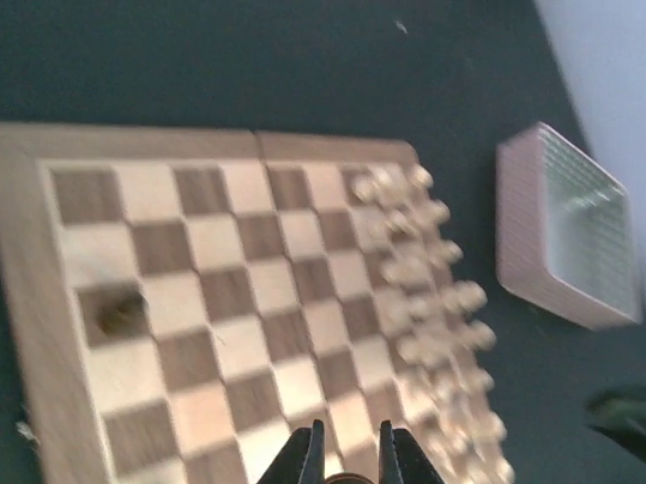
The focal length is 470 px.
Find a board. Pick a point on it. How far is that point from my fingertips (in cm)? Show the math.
Where the fingertips would meet: pixel (353, 453), depth: about 9.6 cm
Board: pixel (243, 236), depth: about 27.8 cm
Forward = object depth - fingertip depth = 27.8 - 9.6 = 18.2 cm
Right of the fingertips: about -6.4 cm
Down from the fingertips: about -6.5 cm
Total distance = sqrt(forward^2 + right^2 + down^2) = sqrt(18.2^2 + (-6.4)^2 + (-6.5)^2) = 20.4 cm
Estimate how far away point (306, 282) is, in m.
0.30
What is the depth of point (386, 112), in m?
0.41
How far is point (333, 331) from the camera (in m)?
0.30
